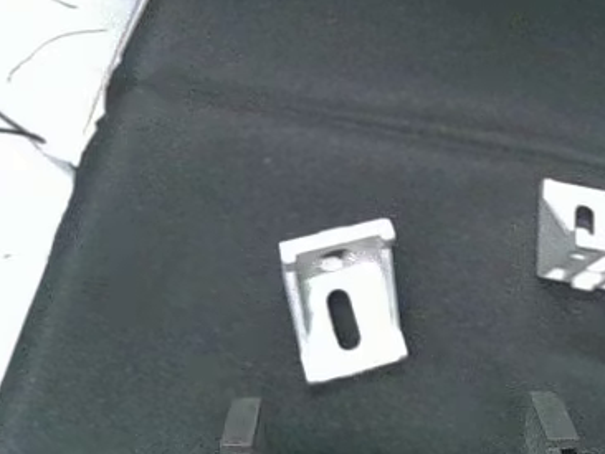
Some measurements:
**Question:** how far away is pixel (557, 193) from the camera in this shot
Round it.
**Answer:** 0.25 metres.

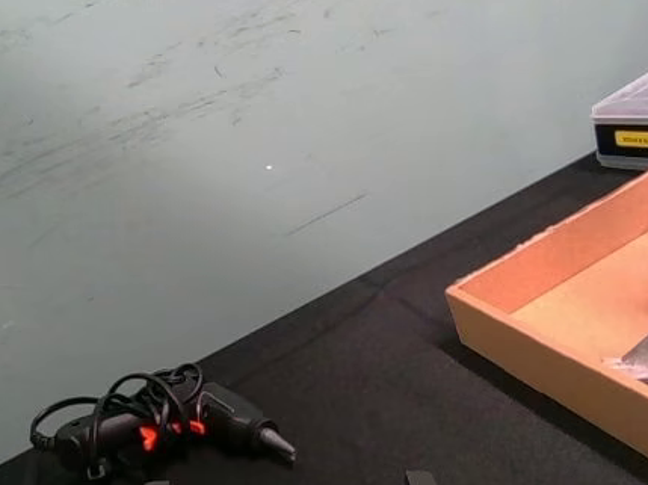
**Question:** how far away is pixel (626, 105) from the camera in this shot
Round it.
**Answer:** 0.50 metres.

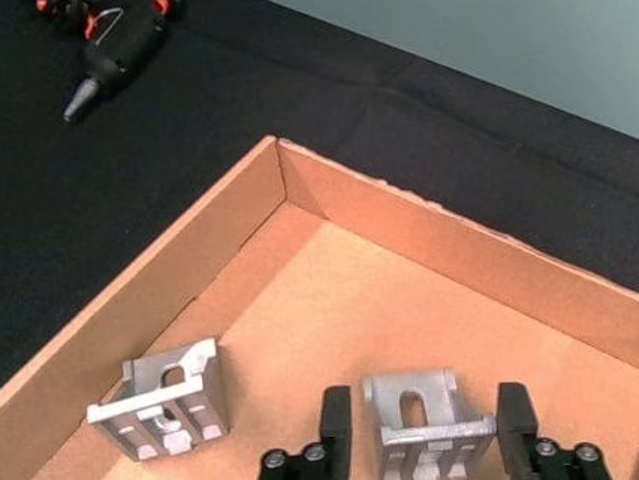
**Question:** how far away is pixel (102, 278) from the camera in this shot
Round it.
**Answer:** 0.27 metres.

